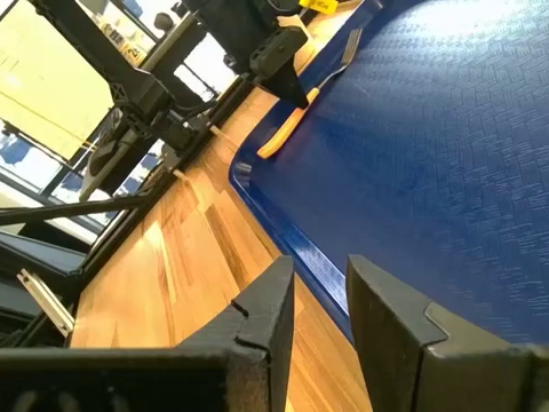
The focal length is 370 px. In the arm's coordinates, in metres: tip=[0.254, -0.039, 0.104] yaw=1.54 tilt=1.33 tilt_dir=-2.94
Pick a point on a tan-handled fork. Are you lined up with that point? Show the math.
Tan-handled fork: pixel (277, 141)
Where the gripper would land, going straight down: (491, 400)
Gap right in the picture ≈ -0.118 m
Gap up in the picture ≈ 0.331 m
Picture right, in the arm's axes = (cos(yaw), sin(yaw)) = (cos(1.54), sin(1.54)) = (0.031, 1.000)
Picture up, in the arm's axes = (-sin(yaw), cos(yaw)) = (-1.000, 0.031)
Move = gap right × picture right + gap up × picture up = -0.118 × (0.031, 1.000) + 0.331 × (-1.000, 0.031) = (-0.335, -0.108) m
Target = tip + move = (0.254, -0.039) + (-0.335, -0.108) = (-0.081, -0.147) m
Length of the move = √((-0.335)² + (-0.108)²) = 0.352 m
Lined up (within 0.02 m)? 0.352 ≥ 0.02, so no
